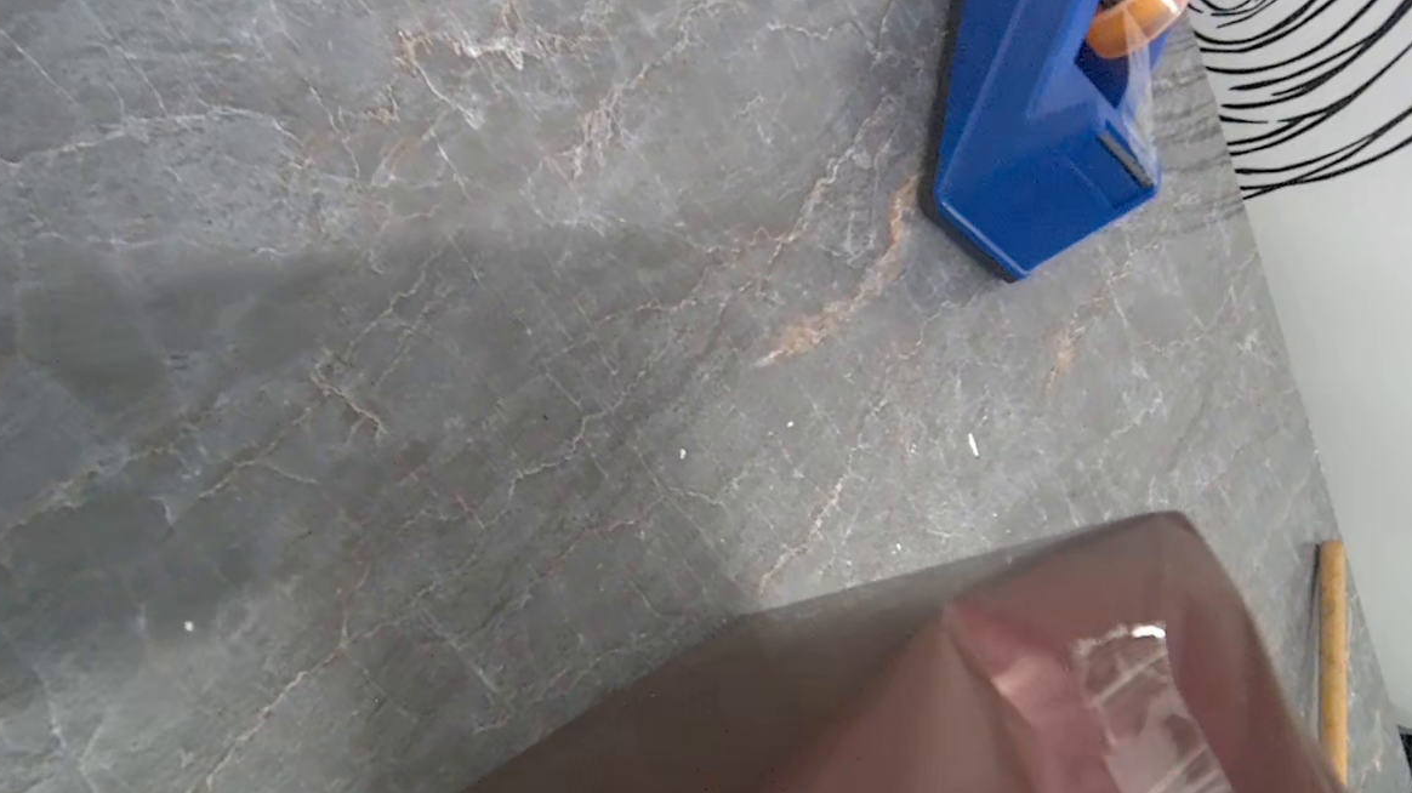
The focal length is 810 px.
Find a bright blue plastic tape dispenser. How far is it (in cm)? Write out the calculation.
Position in the image: (1041, 75)
Endpoints: (953, 32), (1156, 65)
Span in pixels = sqrt((1156 - 953)^2 + (65 - 32)^2) = 206 px
Physical span ≈ 7.8 cm
Depth = focal length * physical span / span in pixels = 810 * 7.8 / 206 = 30.7 cm
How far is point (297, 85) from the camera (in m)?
0.20
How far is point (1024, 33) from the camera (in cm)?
31.6
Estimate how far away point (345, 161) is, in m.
0.20
